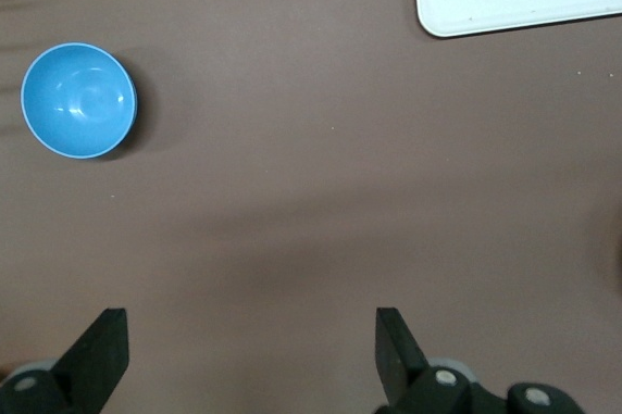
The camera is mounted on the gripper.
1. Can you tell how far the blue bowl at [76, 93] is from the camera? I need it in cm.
The blue bowl at [76, 93] sits about 52.4 cm away.
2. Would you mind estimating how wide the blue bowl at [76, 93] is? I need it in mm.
Roughly 131 mm.
